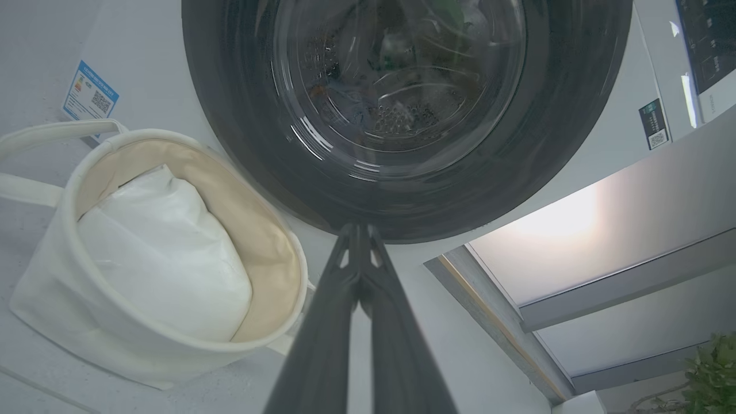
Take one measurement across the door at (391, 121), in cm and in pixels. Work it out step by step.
True size ≈ 49.2 cm
Endpoints: (209, 121), (595, 121)
Apparent size = 595 - 209 = 386 px
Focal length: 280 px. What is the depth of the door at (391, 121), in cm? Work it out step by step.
Distance from the camera = focal length × true size / apparent size = 280 × 49.2 / 386 = 35.7 cm
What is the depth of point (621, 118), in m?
0.34
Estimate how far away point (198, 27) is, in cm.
33.0
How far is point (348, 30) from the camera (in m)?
0.37
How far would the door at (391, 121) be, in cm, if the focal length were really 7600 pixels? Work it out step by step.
Distance from the camera = focal length × true size / apparent size = 7600 × 49.2 / 386 = 968.7 cm
